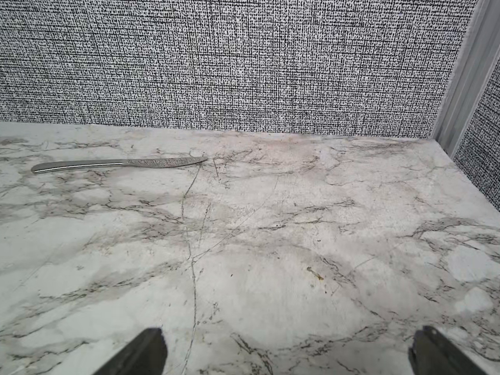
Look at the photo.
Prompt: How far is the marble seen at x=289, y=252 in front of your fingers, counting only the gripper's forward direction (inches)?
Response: 6.0 in.

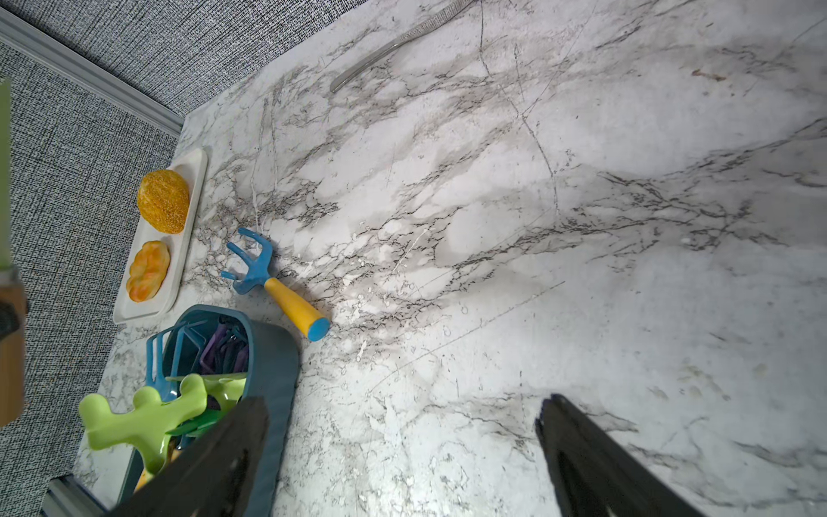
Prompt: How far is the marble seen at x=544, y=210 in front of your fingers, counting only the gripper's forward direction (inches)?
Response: 6.2 in.

